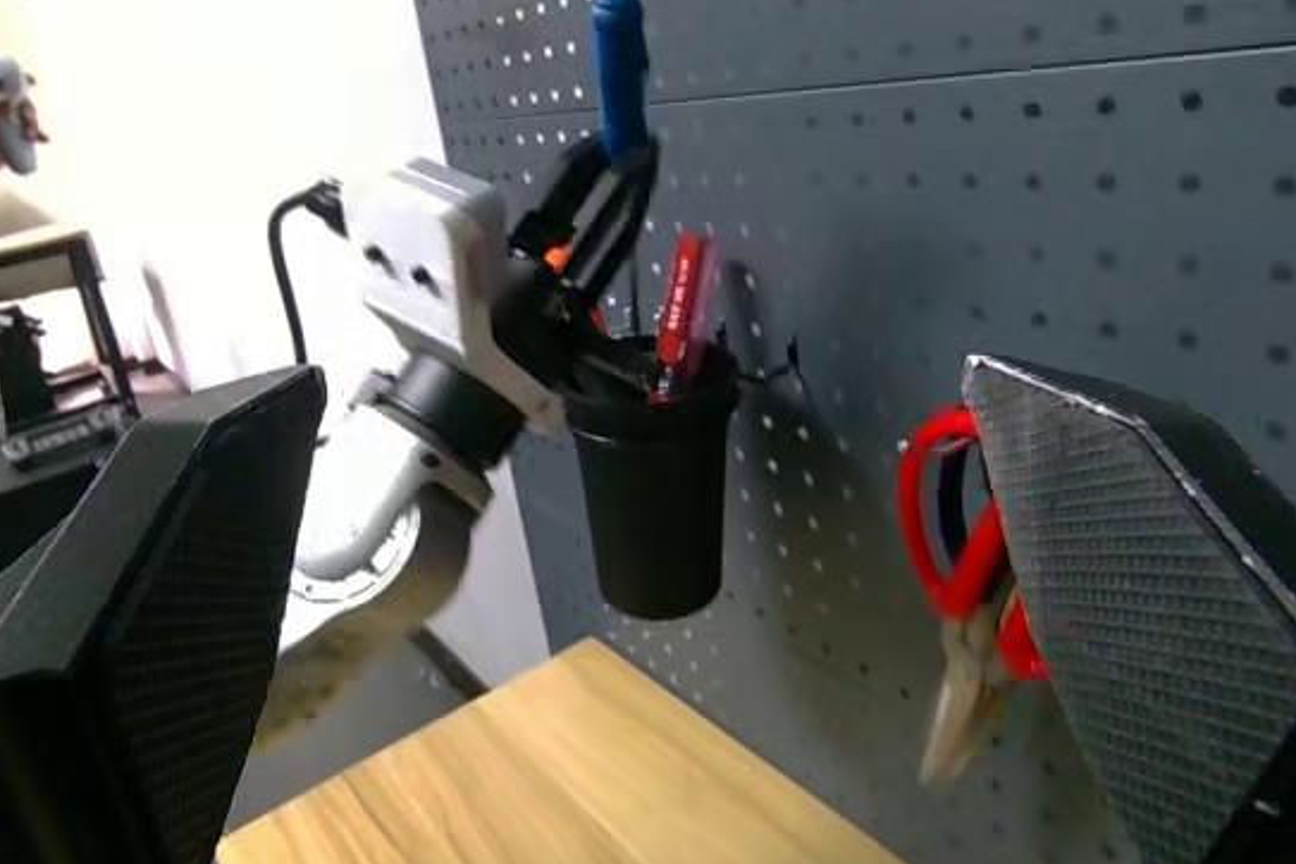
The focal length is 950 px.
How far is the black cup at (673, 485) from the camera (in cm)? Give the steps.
True size ≈ 6.3 cm
Endpoints: (586, 503), (724, 476)
Size in pixels = sqrt((724 - 586)^2 + (503 - 476)^2) = 141 px
Depth = focal length * true size / size in pixels = 950 * 6.3 / 141 = 42.4 cm
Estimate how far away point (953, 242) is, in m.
0.34
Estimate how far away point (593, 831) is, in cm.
53.3
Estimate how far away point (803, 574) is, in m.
0.49
